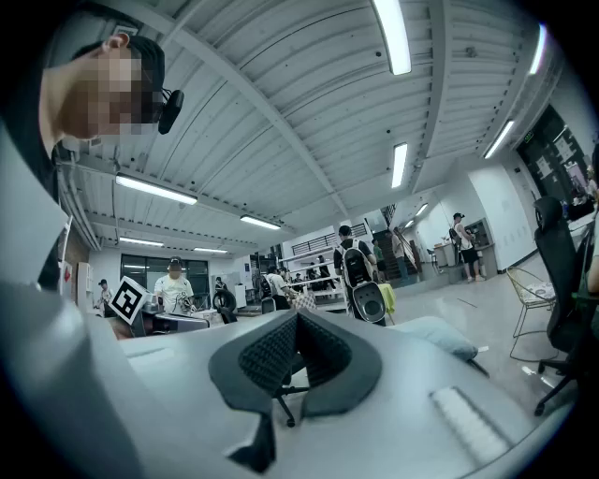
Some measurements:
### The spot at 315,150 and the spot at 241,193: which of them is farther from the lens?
spot at 241,193

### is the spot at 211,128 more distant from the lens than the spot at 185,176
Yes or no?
No.

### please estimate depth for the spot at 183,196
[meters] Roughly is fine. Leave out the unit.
1.6

